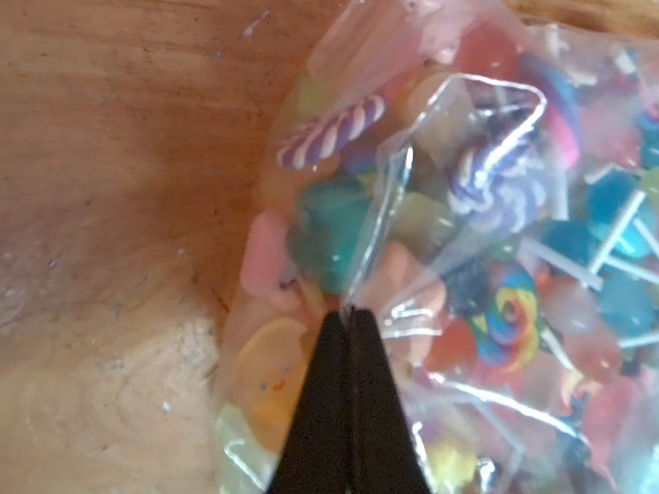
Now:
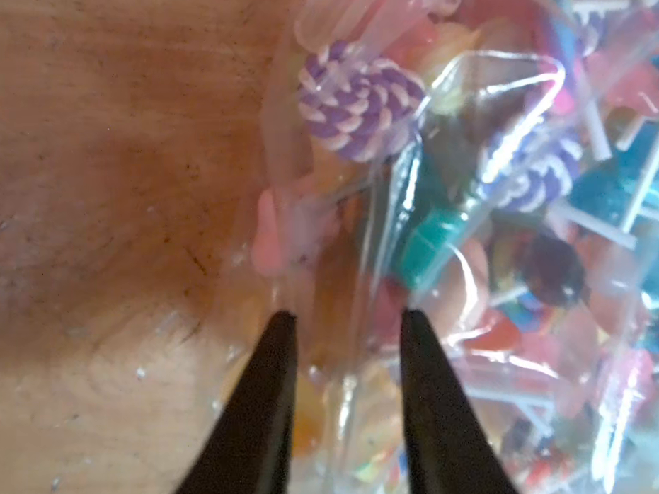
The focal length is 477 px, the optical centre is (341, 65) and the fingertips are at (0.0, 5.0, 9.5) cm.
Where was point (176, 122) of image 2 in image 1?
[206, 171]
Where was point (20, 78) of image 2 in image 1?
[74, 132]
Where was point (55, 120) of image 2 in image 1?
[102, 169]
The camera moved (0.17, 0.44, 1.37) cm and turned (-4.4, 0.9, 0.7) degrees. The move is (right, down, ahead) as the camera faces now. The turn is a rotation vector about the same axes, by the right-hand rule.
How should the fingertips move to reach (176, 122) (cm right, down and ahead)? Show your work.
In image 1: (206, 171)
Lens distortion: small
Without the rotation = (206, 171) rotated by (4.4, -0.9, -0.7) degrees = (201, 135)
Shift in x = 201 - 176 = 25 px
Pixels from centre = 201 - 341 = -140 px
Depth = (focal length × move right - pixels from centre × move ahead) / shift = (477 × 0.17 - (-140) × 1.37) / 25 = (81.09 - (-191.8)) / 25 = 272.89 / 25 = 10.9 cm
Right of the camera = (x - centre x) × depth / focal length = (176 - 341) × 10.9 / 477 = -3.8 cm
Down from the camera = (y - centre y) × depth / focal length = (122 - 65) × 10.9 / 477 = 1.3 cm
Offset = (right, down, depth) - fingertips = (-3.8, 1.3, 10.9) - (0.0, 5.0, 9.5) = (-3.8, -3.7, 1.4) cm
Between the fingers? no
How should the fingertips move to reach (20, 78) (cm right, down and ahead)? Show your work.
In image 1: (74, 132)
Lens distortion: small
Without the rotation = (74, 132) rotated by (4.4, -0.9, -0.7) degrees = (67, 99)
Shift in x = 67 - 20 = 47 px
Pixels from centre = 67 - 341 = -274 px
Depth = (focal length × move right - pixels from centre × move ahead) / shift = (477 × 0.17 - (-274) × 1.37) / 47 = (81.09 - (-375.38)) / 47 = 456.47 / 47 = 9.7 cm
Right of the camera = (x - centre x) × depth / focal length = (20 - 341) × 9.7 / 477 = -6.5 cm
Down from the camera = (y - centre y) × depth / focal length = (78 - 65) × 9.7 / 477 = 0.3 cm
Offset = (right, down, depth) - fingertips = (-6.5, 0.3, 9.7) - (0.0, 5.0, 9.5) = (-6.5, -4.7, 0.2) cm
Between the fingers? no
